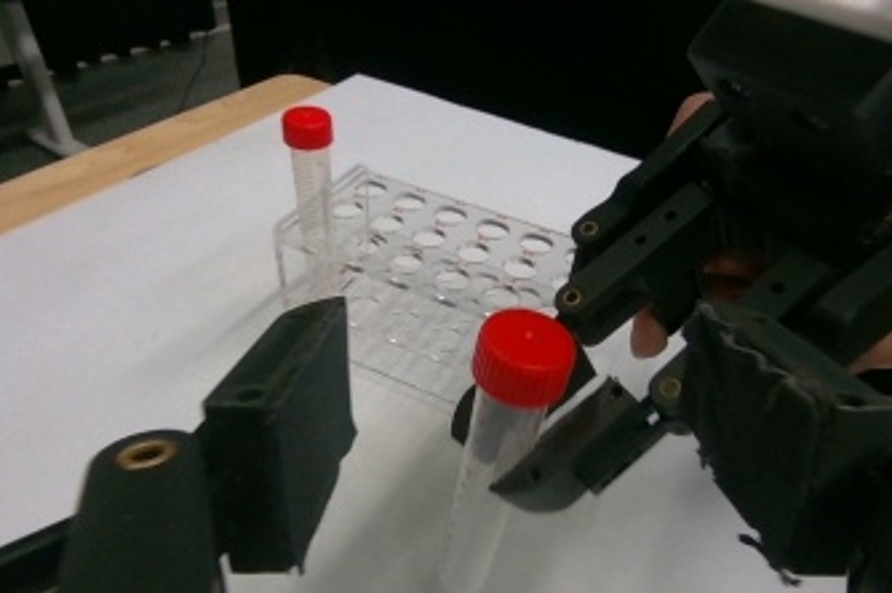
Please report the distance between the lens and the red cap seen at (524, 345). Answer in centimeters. 12.0 cm from the camera.
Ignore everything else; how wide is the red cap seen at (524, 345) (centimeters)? 2.0 cm wide.
